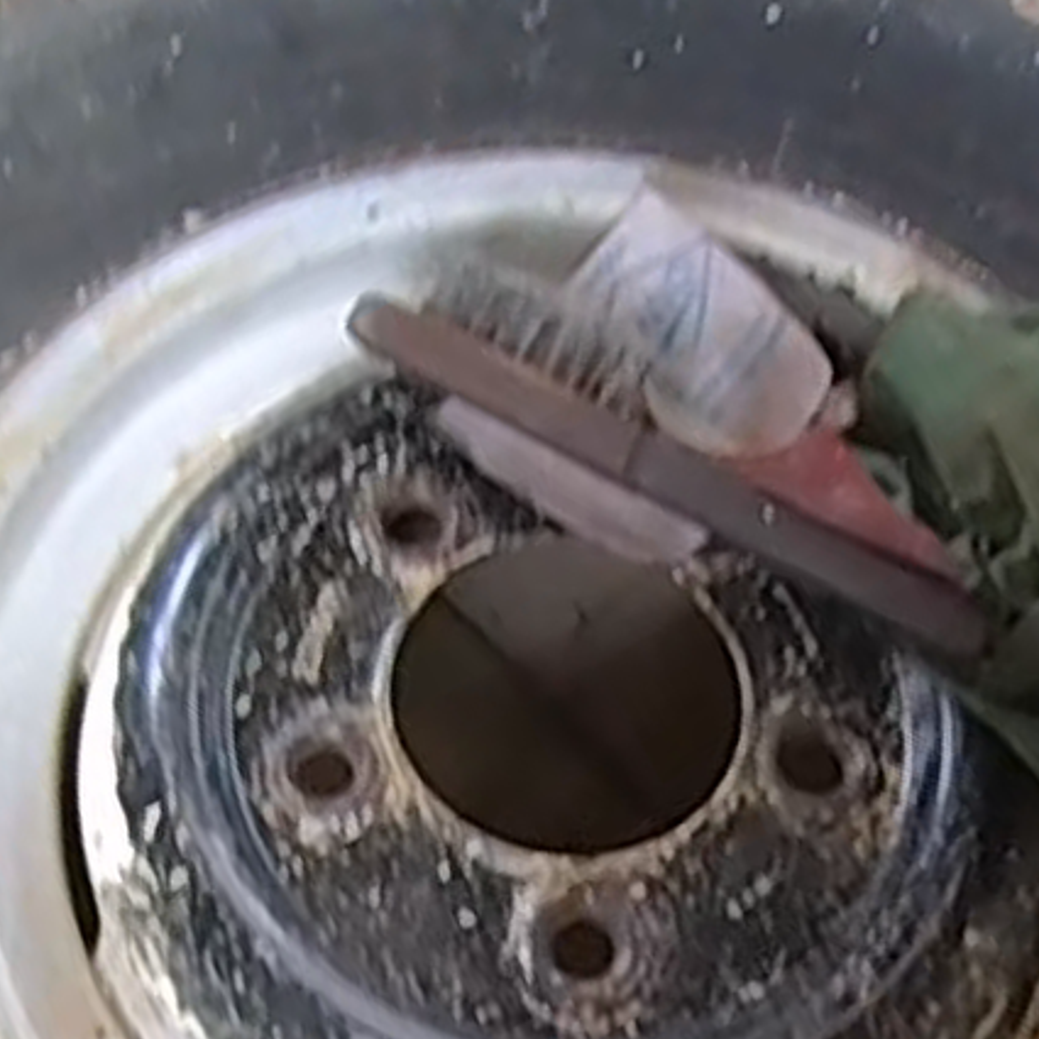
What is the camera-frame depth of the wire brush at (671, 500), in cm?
55.1
